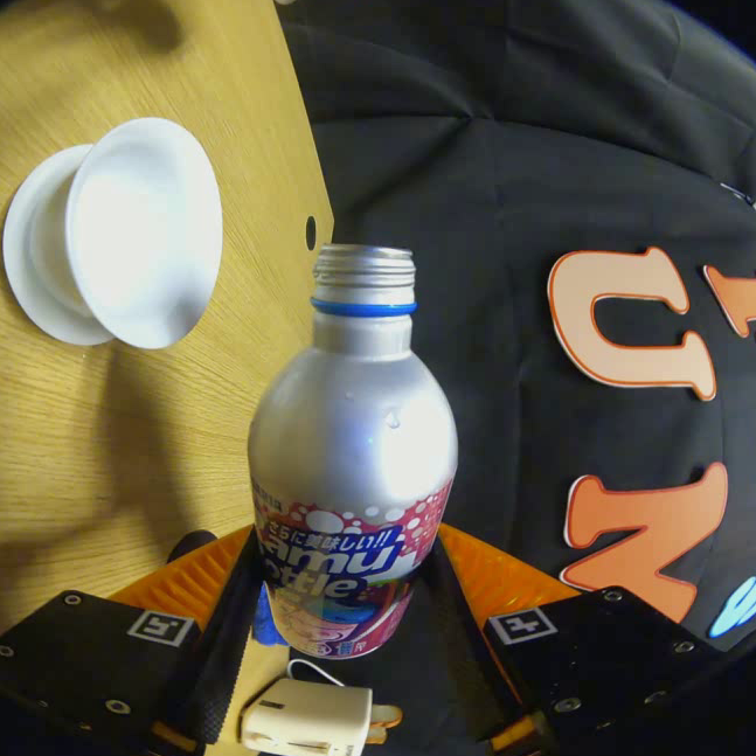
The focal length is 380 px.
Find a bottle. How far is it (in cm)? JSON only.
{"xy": [353, 448], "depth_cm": 8.6}
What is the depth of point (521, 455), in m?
0.432
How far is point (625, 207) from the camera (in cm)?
47.8
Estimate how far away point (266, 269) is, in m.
0.411
